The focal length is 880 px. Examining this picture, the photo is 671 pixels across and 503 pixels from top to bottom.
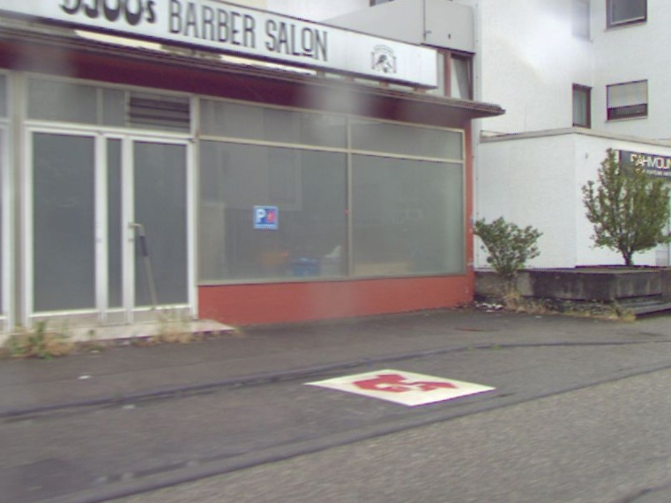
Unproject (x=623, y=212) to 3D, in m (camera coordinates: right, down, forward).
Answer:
(4.94, -0.67, 16.34)

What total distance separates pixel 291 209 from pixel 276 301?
50.4 inches

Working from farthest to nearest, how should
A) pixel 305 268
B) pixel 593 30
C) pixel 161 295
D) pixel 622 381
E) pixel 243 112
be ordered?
pixel 593 30 → pixel 305 268 → pixel 243 112 → pixel 161 295 → pixel 622 381

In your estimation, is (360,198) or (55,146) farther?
(360,198)

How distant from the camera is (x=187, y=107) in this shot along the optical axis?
11045mm

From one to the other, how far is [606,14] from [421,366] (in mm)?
22332

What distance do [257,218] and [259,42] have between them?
7.57 feet

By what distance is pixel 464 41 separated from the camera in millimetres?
23999

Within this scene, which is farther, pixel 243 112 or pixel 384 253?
pixel 384 253

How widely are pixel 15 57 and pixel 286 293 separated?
195 inches

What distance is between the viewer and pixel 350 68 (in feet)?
40.9

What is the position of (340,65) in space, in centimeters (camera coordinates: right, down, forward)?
(5, -249, 1229)

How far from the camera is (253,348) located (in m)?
9.44

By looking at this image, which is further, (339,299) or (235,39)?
(339,299)

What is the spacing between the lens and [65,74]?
979 centimetres

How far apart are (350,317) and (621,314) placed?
4083 millimetres

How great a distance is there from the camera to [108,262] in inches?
402

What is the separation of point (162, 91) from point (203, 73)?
594mm

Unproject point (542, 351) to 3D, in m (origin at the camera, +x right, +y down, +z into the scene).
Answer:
(2.23, 1.06, 10.21)

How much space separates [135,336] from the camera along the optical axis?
9.55 meters

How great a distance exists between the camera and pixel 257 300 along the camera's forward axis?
39.3 feet

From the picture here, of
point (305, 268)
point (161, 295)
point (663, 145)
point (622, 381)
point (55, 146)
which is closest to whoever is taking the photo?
point (622, 381)

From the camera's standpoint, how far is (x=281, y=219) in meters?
12.3
